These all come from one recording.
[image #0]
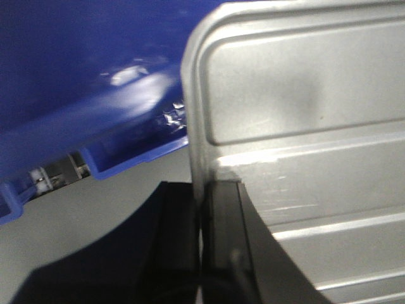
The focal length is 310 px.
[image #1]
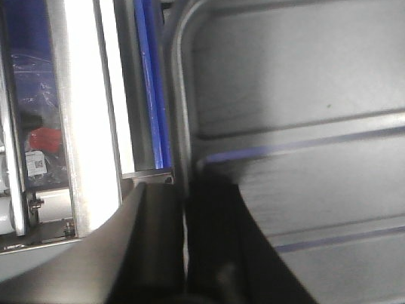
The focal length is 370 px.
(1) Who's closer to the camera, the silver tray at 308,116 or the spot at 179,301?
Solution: The spot at 179,301
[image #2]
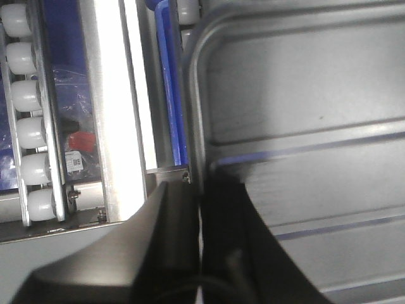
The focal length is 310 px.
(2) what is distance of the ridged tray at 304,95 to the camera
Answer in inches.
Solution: 4.6 inches
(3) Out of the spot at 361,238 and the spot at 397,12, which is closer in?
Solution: The spot at 397,12
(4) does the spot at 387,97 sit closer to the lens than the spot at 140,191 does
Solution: Yes
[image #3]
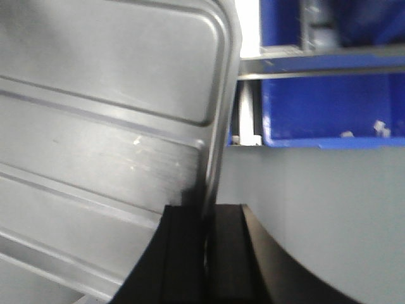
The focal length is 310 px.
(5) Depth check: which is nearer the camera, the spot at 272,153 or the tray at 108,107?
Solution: The tray at 108,107
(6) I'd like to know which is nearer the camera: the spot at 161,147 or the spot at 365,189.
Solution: The spot at 161,147
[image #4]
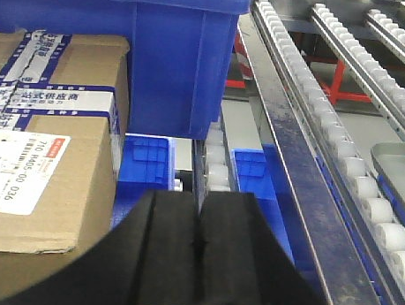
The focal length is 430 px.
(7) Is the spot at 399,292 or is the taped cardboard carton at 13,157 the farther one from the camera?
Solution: The spot at 399,292
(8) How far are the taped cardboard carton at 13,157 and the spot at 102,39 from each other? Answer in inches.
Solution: 6.9 inches
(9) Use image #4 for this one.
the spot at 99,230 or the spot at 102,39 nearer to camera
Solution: The spot at 99,230
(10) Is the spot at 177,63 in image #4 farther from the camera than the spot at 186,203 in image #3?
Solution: Yes
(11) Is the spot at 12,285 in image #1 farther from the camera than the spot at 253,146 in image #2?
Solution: No
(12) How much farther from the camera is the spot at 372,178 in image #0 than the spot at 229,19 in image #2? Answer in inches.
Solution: 1.7 inches
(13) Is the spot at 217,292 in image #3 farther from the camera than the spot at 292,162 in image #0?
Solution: No
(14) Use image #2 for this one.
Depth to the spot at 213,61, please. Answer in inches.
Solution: 4.3 inches
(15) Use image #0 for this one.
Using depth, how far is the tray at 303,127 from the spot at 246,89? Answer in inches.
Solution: 1.2 inches
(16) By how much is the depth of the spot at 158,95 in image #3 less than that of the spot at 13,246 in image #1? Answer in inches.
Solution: 6.5 inches
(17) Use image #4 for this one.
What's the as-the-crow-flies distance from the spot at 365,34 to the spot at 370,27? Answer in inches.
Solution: 2.1 inches
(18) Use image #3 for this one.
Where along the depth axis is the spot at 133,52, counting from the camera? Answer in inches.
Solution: 4.9 inches
